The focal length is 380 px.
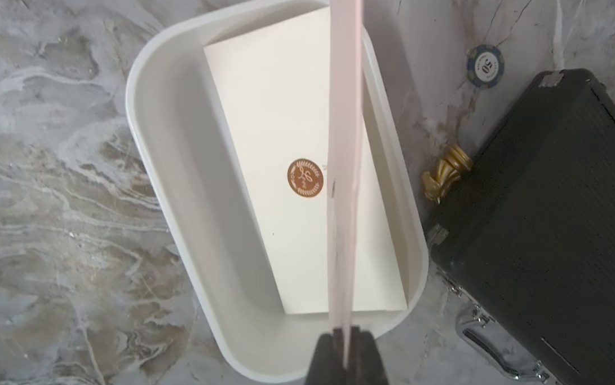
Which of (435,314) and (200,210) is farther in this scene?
(435,314)

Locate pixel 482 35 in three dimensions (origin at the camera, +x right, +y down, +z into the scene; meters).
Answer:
(0.167, -0.139, 0.331)

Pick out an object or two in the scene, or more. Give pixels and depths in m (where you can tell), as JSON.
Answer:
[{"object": "pink envelope", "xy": [344, 35]}, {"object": "black briefcase", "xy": [575, 239], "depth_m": 0.323}, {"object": "cream envelope", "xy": [282, 105], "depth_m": 0.278}, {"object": "white storage box", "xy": [165, 163]}, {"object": "poker chip", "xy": [485, 67], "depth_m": 0.336}]

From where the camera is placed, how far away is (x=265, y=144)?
295 millimetres

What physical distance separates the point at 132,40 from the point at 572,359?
457 mm

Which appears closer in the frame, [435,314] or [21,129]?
[21,129]

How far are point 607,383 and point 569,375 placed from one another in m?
0.053

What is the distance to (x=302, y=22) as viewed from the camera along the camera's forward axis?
0.242m

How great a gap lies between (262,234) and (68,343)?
16.3 centimetres

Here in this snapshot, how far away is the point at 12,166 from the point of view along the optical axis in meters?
0.293

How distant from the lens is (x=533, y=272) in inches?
12.60

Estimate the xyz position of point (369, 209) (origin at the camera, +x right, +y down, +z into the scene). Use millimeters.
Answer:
(47, 10, 282)

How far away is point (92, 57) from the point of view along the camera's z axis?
284 mm

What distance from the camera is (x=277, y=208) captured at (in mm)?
313

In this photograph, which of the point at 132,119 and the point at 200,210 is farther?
the point at 200,210

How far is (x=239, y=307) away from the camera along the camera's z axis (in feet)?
1.095

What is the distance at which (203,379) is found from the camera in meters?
0.357

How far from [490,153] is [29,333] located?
1.295 feet
